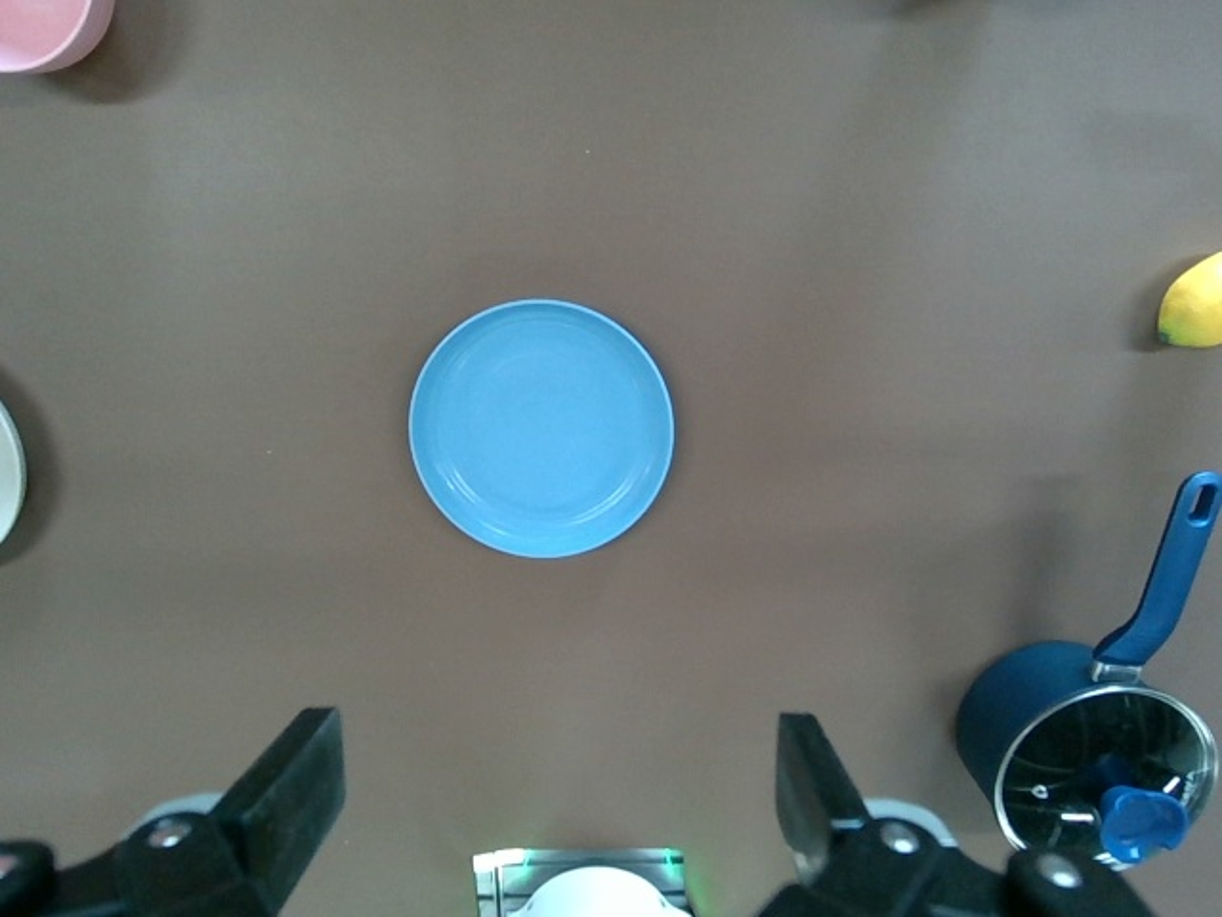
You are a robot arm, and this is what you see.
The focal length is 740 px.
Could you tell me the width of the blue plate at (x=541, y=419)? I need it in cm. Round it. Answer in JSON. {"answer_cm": 20}
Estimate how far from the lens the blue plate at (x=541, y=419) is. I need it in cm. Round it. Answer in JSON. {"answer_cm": 57}
